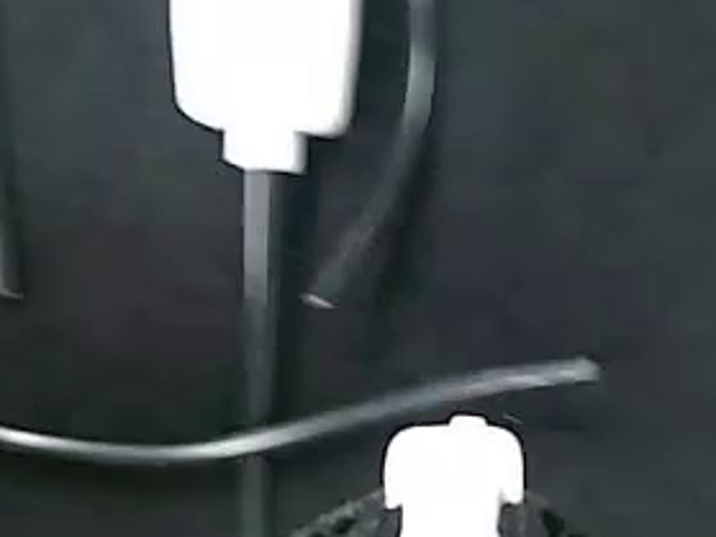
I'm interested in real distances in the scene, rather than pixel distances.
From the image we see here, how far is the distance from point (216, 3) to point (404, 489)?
0.118m

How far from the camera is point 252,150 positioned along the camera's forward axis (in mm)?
224

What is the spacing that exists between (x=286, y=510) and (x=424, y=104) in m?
0.086

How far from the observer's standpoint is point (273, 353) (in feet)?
0.782

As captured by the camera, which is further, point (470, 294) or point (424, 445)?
point (470, 294)

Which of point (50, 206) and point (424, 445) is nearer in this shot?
point (424, 445)

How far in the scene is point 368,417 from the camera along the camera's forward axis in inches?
9.29

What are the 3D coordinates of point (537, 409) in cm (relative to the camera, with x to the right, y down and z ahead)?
(3.6, 2.9, 23.4)

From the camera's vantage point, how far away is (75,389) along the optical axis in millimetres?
241

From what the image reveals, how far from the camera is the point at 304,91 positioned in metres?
0.220

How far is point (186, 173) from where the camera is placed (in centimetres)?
23.9

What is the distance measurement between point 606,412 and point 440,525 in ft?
0.377

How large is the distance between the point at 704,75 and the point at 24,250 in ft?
0.455

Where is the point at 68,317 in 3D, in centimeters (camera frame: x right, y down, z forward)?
(-5.7, 1.0, 24.1)

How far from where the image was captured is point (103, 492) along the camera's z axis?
0.792 feet

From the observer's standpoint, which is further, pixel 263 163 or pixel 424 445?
pixel 263 163

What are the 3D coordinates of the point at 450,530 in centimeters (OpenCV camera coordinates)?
(1.0, 2.9, 12.6)

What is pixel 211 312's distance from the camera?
239mm

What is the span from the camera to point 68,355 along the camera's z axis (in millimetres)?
241

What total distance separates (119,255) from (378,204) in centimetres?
5.2

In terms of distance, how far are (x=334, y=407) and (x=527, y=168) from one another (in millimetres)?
62
